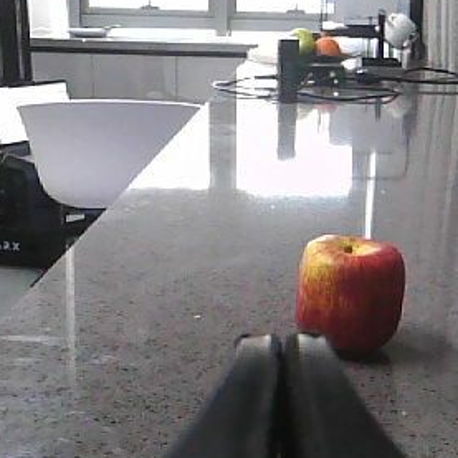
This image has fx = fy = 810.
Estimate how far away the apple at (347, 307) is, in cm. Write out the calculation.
Physical size: about 7.3 cm
Endpoints: (343, 351), (356, 236)
Size in pixels = sqrt((356 - 343)^2 + (351 - 236)^2) = 116 px
Depth = focal length * physical size / size in pixels = 810 * 7.3 / 116 = 51.0 cm
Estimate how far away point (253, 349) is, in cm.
11.7
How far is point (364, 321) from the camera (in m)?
0.490
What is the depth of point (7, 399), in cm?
44.2
